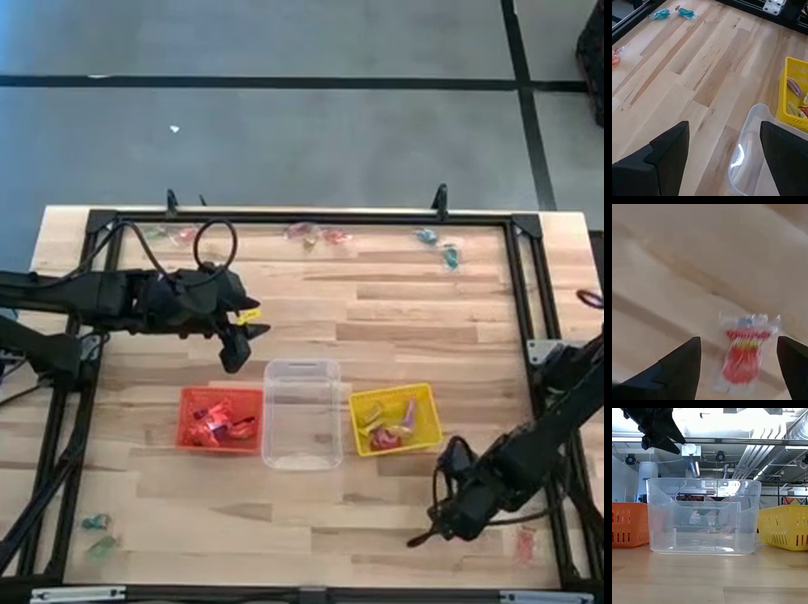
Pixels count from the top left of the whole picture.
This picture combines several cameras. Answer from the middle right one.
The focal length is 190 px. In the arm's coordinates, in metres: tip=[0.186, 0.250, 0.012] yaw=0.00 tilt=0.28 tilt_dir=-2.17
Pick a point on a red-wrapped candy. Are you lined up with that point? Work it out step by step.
Red-wrapped candy: at (742, 355)
Spot straight below the gripper: (745, 332)
Gap right in the picture ≈ -0.001 m
Gap up in the picture ≈ -0.019 m
Picture right, in the arm's axes = (cos(yaw), sin(yaw)) = (cos(0.00), sin(0.00)) = (1.000, 0.000)
Picture up, in the arm's axes = (-sin(yaw), cos(yaw)) = (0.000, 1.000)
Move = gap right × picture right + gap up × picture up = -0.001 × (1.000, 0.000) + (-0.019) × (0.000, 1.000) = (-0.001, -0.019) m
Target = tip + move = (0.186, 0.250) + (-0.001, -0.019) = (0.185, 0.231) m
Distance to move = √((-0.001)² + (-0.019)²) = 0.019 m
Lined up (within 0.02 m)? 0.019 < 0.02, so yes
